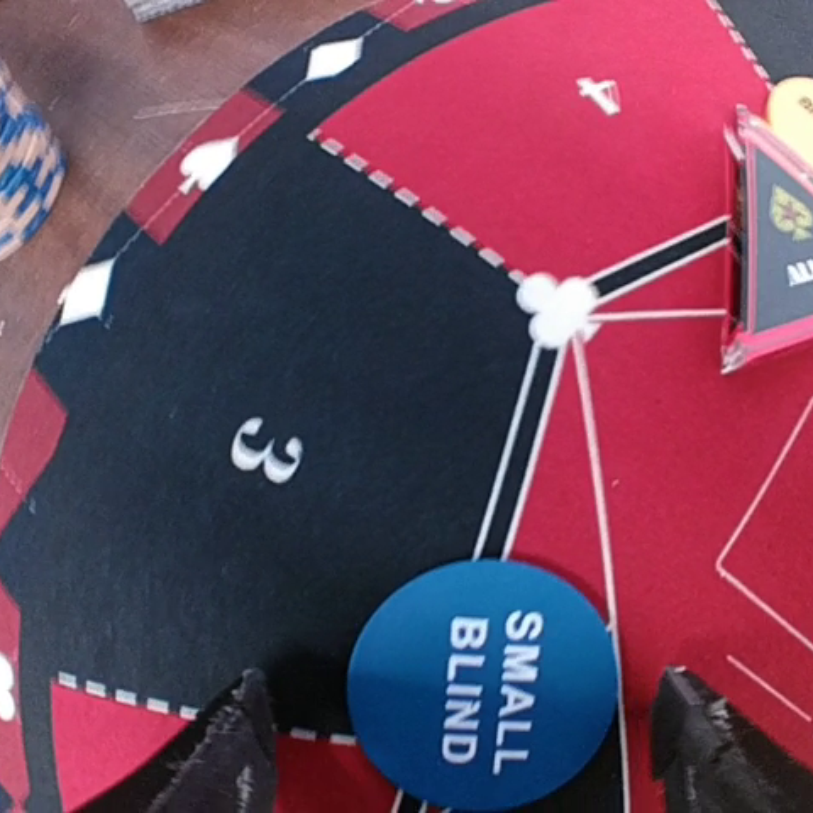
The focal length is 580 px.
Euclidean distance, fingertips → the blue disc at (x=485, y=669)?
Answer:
Approx. 8 mm
